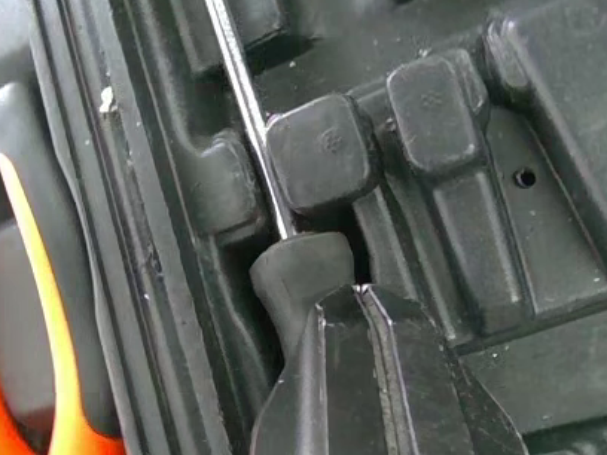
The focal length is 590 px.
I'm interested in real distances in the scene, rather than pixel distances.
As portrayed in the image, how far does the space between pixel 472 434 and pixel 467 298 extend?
0.120 feet

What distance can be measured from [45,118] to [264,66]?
0.153ft

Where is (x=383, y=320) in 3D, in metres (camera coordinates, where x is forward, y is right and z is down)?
(0.085, 0.012, 0.014)

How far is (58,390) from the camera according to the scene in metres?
0.110

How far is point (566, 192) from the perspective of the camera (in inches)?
3.82

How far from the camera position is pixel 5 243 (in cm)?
13.0

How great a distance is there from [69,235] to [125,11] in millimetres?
47

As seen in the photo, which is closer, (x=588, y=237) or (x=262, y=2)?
(x=588, y=237)

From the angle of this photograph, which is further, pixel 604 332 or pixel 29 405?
pixel 29 405

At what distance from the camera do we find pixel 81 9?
0.400 feet

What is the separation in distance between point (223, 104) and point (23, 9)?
50mm

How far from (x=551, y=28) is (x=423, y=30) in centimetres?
3.1

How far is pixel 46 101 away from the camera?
0.121m

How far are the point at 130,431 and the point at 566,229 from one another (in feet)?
0.269

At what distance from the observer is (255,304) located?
107mm

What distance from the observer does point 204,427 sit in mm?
95

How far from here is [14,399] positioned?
0.119m

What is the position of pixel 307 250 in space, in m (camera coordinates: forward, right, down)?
(0.101, 0.001, 0.004)

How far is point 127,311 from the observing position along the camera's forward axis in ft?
0.341

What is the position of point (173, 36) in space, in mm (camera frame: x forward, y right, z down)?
(123, -26, -39)

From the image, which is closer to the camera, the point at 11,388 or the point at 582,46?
the point at 582,46
